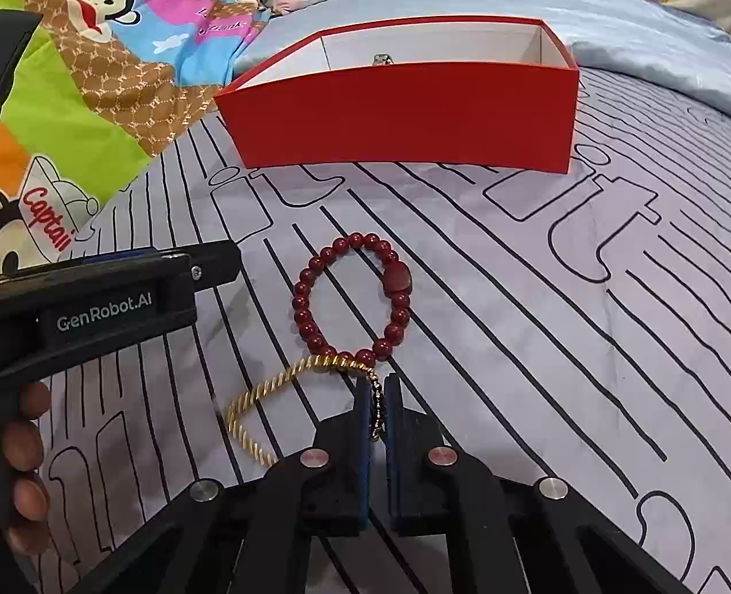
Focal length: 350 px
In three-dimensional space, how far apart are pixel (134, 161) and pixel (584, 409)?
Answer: ~19.3 inches
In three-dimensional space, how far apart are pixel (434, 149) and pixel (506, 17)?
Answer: ~7.6 inches
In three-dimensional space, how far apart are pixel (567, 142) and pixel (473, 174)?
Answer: ~2.3 inches
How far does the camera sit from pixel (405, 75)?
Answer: ~6.3 inches
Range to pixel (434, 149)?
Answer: ~7.7 inches
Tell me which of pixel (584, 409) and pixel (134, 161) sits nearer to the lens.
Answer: pixel (584, 409)
